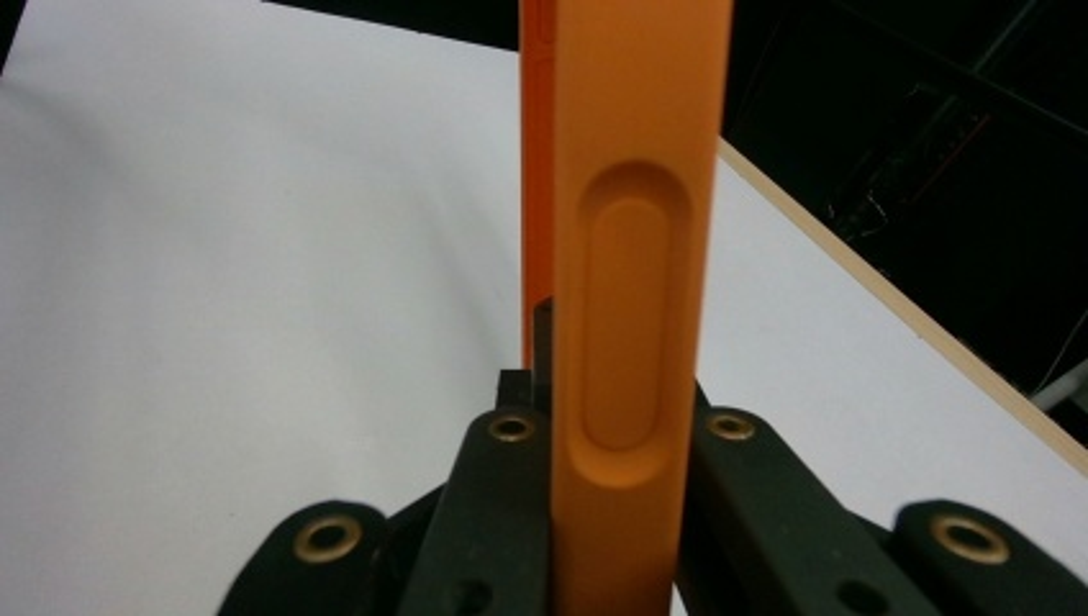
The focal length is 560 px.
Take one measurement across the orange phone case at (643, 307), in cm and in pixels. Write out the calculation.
Physical size ≈ 1.3 cm
Endpoints: (555, 304), (698, 310)
Size in pixels = √((698 − 555)² + (310 − 304)²) = 143 px
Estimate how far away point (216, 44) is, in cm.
35.7
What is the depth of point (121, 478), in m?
0.155
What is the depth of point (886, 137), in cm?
162.3
